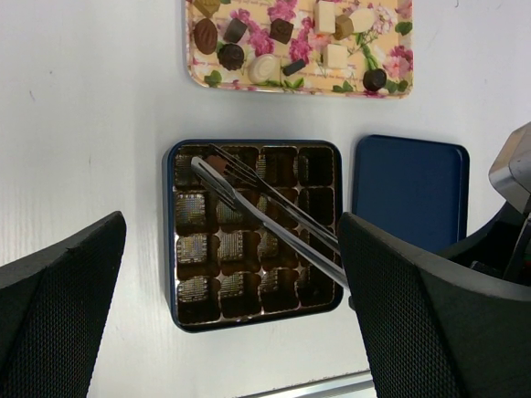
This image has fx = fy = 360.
### If the image were rotated a full 360 degrees, which side would the navy-blue lid be on, right or left?
Right.

### To set a cup down as far from the navy-blue lid as possible, which side of the image should it go on, left or right?
Left.

